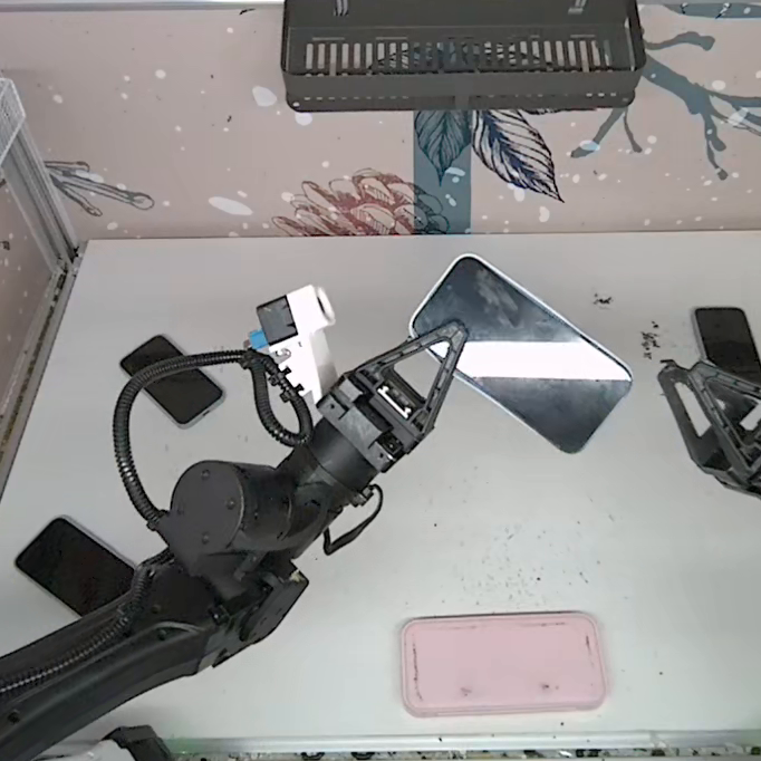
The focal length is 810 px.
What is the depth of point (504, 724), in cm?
80.2
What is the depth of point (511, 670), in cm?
81.3
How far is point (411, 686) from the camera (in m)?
0.801
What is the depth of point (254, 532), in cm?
51.1
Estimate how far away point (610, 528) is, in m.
0.943
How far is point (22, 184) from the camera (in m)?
1.175
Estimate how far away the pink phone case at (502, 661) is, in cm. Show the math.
True size ≈ 20.5 cm
Endpoints: (400, 665), (603, 657)
Apparent size = √((603 - 400)² + (665 - 657)²) = 203 px
Distance = focal length · true size / apparent size = 810 · 20.5 / 203 = 81.8 cm
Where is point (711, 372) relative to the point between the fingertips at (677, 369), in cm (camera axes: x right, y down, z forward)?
1.1, -0.1, -3.9
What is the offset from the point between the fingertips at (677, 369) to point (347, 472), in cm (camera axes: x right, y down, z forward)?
-24.5, 6.7, -5.2
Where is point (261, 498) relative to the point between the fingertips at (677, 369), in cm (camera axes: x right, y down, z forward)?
-29.6, 7.5, -9.6
